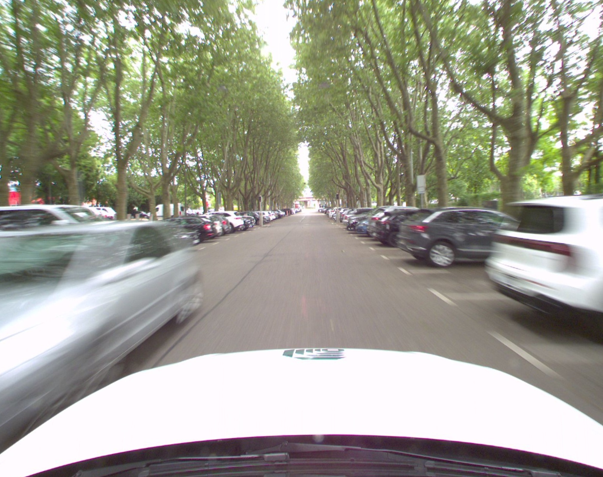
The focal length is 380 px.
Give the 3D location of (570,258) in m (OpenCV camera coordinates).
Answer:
(2.94, 0.21, 4.09)

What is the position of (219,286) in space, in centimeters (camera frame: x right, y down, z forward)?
(-165, 93, 769)

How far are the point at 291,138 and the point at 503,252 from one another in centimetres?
6318

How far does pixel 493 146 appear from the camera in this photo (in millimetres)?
27683

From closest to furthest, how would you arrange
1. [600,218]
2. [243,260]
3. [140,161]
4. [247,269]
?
[600,218] < [247,269] < [243,260] < [140,161]

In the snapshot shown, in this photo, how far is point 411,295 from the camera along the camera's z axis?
6.44 m

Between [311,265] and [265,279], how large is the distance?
2.00 metres

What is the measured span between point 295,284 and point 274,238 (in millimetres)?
12146

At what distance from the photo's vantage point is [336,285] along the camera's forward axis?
24.1 feet

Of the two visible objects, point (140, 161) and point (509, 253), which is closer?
point (509, 253)

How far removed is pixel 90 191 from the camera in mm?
62284

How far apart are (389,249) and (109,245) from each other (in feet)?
32.7

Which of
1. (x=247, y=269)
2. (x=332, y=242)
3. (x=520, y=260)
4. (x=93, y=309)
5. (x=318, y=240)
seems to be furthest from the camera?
(x=318, y=240)

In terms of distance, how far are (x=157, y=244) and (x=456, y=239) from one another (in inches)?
284

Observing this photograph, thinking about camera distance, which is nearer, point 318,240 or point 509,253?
point 509,253

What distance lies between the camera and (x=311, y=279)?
8087 mm

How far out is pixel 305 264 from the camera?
10.2m

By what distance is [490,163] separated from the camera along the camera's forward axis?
91.7 ft

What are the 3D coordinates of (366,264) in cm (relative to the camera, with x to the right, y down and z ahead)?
(172, 66, 999)

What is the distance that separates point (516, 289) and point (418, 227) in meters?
5.03

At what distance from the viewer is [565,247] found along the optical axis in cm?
410

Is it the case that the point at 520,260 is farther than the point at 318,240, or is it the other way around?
the point at 318,240

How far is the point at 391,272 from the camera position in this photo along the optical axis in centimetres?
868
